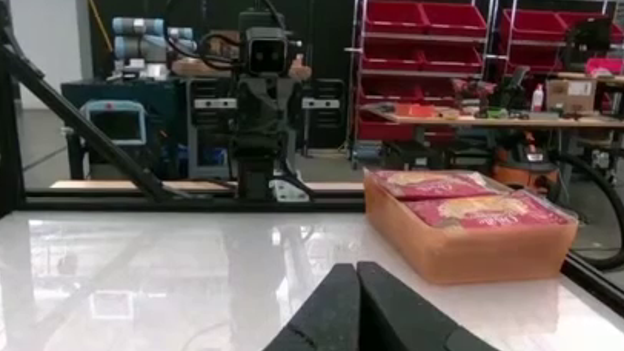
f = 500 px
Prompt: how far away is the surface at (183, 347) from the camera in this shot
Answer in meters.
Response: 0.410

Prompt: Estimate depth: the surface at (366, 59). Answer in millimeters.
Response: 4107

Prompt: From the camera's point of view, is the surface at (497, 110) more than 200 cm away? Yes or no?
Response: Yes.

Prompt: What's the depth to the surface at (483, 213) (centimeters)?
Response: 57.9

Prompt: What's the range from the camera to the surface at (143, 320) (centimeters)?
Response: 44.6

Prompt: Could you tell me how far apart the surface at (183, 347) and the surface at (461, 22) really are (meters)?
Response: 4.541

